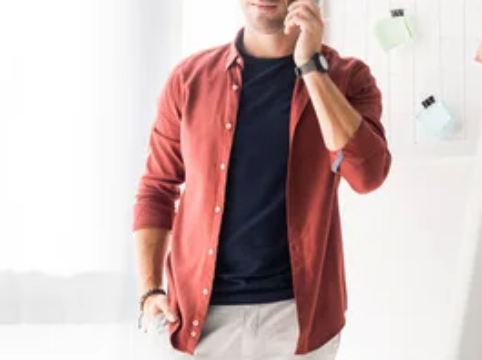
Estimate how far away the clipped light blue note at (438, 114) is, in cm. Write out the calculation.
Opposite edges: (433, 94), (433, 137)
Real size ≈ 10.5 cm
Size in pixels = 137 - 94 = 43 px
Focal length ≈ 1150 px
Distance from the camera = focal length * real size / size in pixels = 1150 * 10.5 / 43 = 280.8 cm
